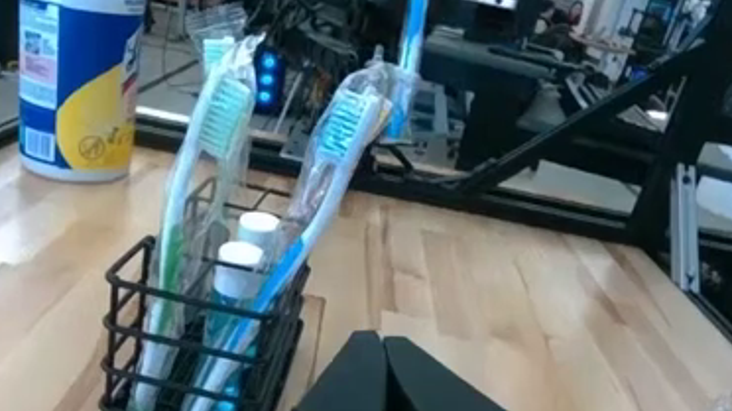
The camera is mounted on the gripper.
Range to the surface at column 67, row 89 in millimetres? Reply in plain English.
I'd estimate 564 millimeters.
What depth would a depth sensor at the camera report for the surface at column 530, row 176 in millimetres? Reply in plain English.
The depth is 881 millimeters.
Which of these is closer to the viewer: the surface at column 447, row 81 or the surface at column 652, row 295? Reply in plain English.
Going with the surface at column 652, row 295.
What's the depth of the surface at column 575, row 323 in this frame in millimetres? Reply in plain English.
Depth: 554 millimeters.
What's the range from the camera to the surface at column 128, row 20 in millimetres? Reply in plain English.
It's about 574 millimeters away.
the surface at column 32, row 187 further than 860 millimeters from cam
Nope
